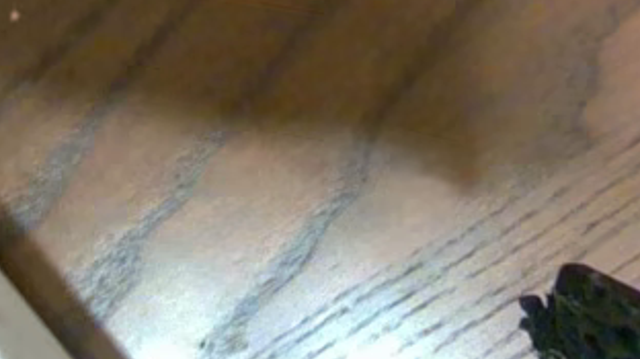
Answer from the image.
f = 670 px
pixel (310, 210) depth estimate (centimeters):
12
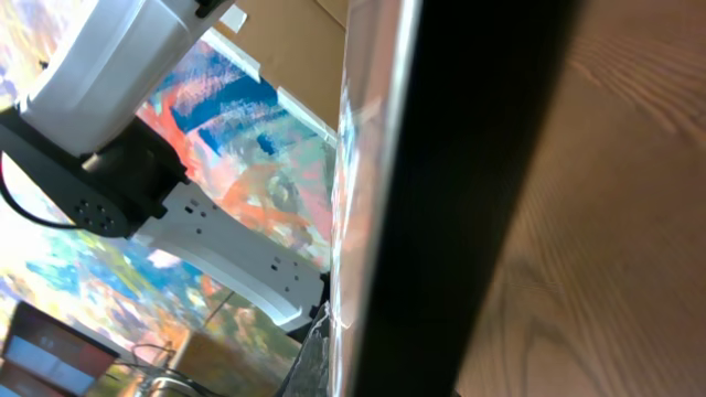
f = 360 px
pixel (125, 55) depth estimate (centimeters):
23
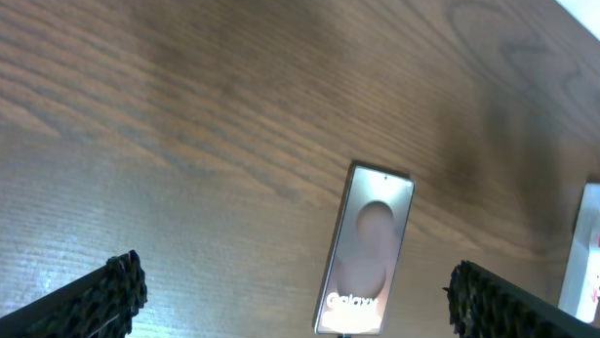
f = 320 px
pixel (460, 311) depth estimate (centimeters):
9
